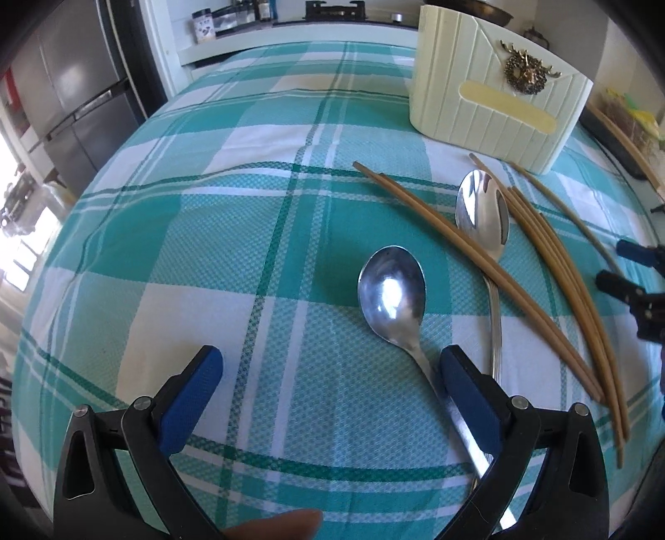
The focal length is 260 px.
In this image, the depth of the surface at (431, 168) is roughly seven inches.
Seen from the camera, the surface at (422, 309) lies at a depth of four inches.
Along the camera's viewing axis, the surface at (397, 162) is seven inches out.
